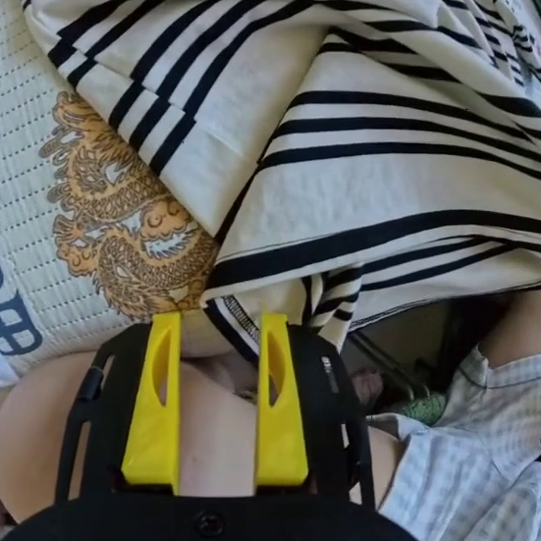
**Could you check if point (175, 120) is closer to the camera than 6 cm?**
no

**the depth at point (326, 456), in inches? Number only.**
2.5

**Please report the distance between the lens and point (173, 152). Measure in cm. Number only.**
14.8

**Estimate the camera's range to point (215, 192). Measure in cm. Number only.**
16.0

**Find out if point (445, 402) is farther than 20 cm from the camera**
yes

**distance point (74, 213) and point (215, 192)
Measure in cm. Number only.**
8.7

